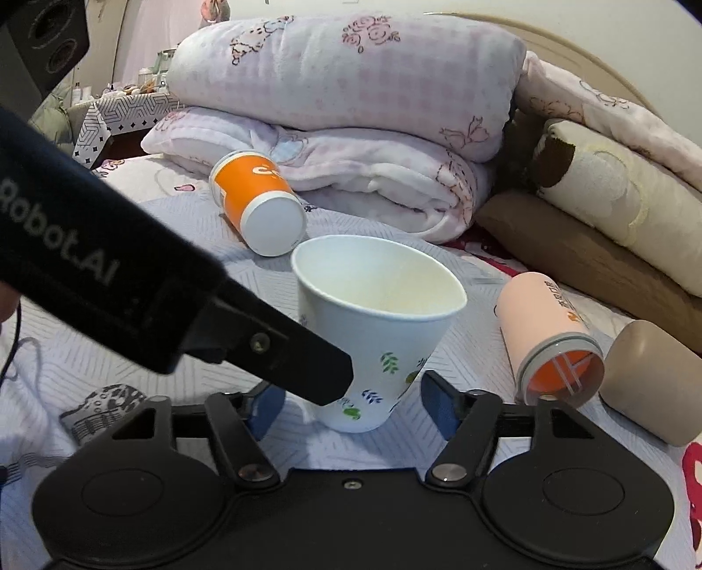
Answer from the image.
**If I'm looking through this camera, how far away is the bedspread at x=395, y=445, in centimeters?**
15.7 centimeters

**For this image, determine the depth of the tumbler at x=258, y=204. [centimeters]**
26.2 centimeters

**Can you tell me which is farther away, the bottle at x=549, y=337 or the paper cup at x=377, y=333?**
The bottle

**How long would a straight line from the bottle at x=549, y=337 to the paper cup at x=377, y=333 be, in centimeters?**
12.5 centimeters

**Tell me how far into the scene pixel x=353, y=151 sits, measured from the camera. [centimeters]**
40.7 centimeters

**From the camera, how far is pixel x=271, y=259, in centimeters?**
29.8 centimeters

